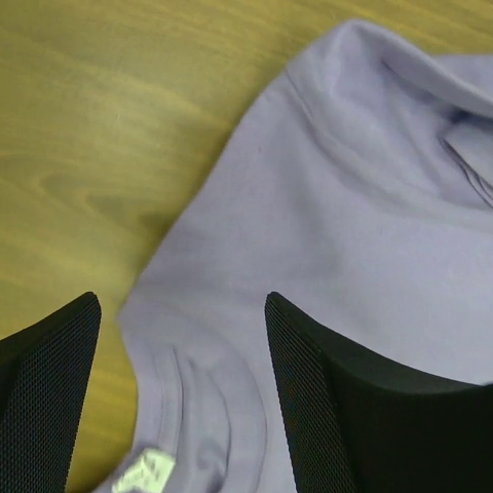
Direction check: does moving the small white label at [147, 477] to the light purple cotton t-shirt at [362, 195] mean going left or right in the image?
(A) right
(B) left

A

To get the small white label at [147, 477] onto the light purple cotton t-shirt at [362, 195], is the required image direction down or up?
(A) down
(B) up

B

